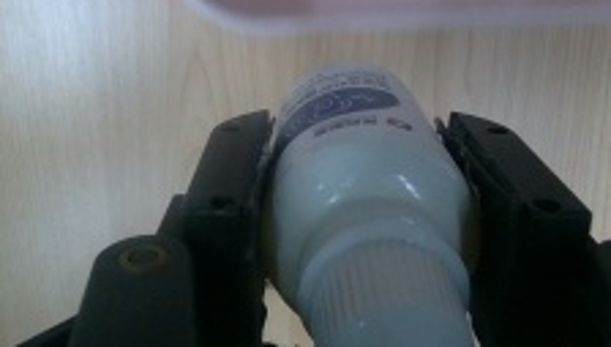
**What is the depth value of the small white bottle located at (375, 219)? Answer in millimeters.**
about 75 mm

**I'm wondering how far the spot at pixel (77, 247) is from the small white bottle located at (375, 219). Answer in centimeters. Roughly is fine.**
about 26 cm

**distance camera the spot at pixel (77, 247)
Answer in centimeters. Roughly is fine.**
about 30 cm

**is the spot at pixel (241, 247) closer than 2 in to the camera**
no

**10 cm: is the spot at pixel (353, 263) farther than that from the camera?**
no

